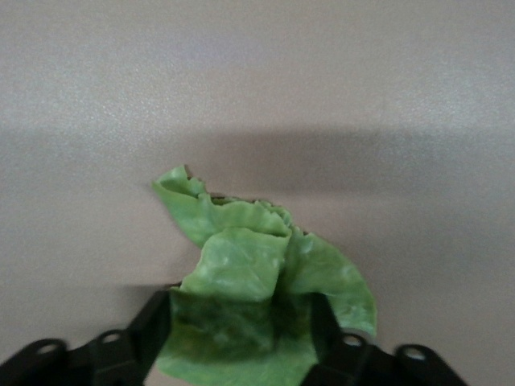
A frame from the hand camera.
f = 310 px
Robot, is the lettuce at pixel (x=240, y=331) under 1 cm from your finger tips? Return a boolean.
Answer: false
